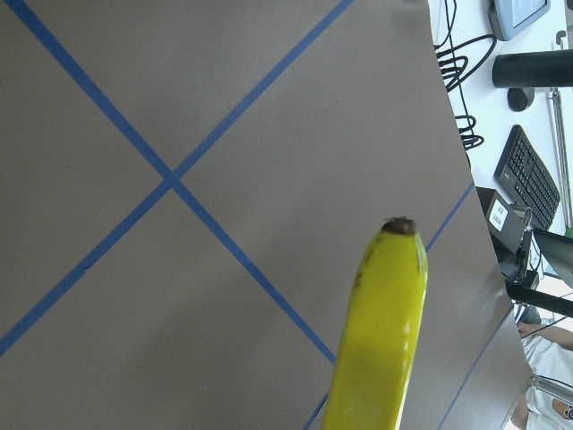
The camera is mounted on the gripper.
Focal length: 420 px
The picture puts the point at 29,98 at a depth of 293 millimetres.
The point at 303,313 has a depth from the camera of 520 millimetres.
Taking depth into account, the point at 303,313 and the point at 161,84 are 314 millimetres apart.
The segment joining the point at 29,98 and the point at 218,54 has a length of 159 millimetres.
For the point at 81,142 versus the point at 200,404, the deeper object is the point at 200,404.
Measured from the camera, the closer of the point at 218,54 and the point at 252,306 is the point at 218,54.
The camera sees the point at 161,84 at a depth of 350 millimetres.
